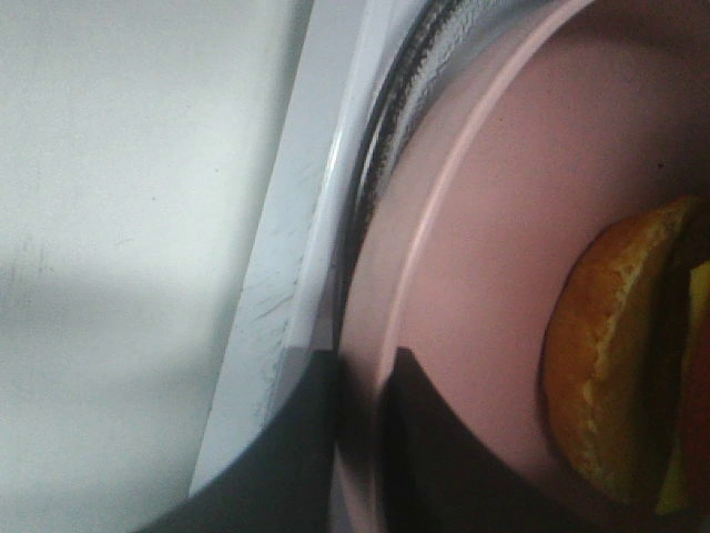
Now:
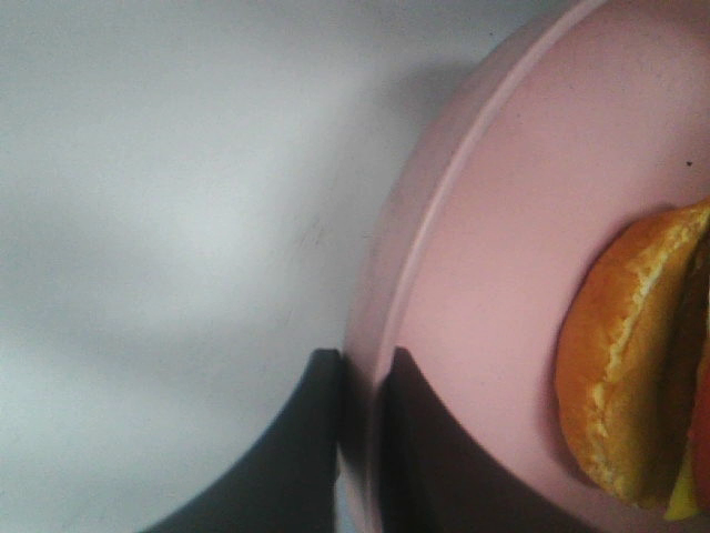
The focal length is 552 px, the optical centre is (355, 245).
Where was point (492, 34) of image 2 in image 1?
out of view
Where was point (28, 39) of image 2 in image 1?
out of view
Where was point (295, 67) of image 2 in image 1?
out of view
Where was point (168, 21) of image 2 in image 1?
out of view
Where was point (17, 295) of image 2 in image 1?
out of view
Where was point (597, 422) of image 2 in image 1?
moved
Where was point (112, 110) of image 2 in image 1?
out of view
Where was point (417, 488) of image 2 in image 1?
on the gripper
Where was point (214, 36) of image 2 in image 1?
out of view
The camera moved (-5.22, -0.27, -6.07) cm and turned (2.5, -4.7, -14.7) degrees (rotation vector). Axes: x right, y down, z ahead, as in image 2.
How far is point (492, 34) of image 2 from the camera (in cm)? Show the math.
Same point in image 1: out of view, so can't triangulate
Depth ≈ 22.8 cm
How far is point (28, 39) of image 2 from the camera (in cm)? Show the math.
Same point in image 1: out of view, so can't triangulate
Depth ≈ 15.0 cm
